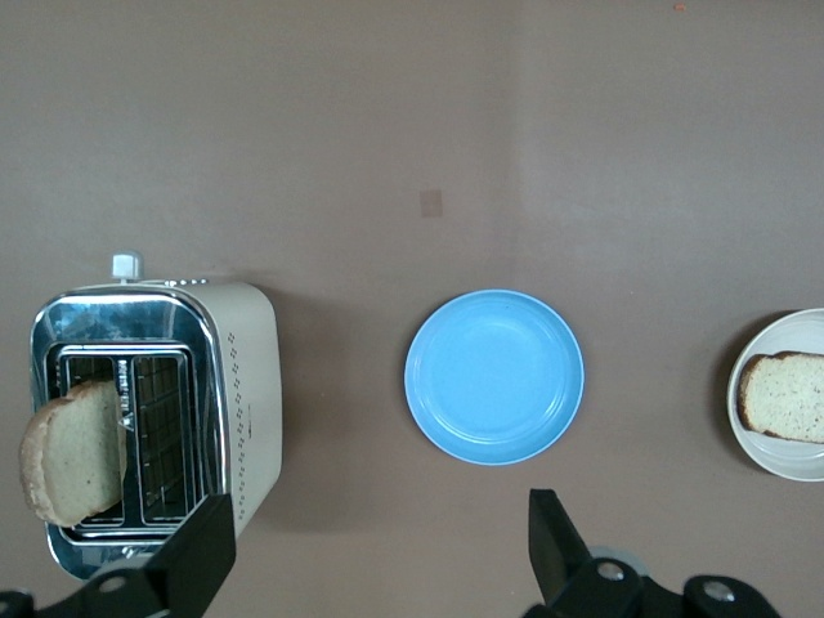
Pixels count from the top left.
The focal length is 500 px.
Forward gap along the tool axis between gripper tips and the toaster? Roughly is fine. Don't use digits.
Two hundred twenty-six millimetres

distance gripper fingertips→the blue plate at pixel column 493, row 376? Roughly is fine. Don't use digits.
Four hundred thirteen millimetres

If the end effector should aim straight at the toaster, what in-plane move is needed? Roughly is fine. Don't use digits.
One hundred seventy-one millimetres to the left / seventeen millimetres up

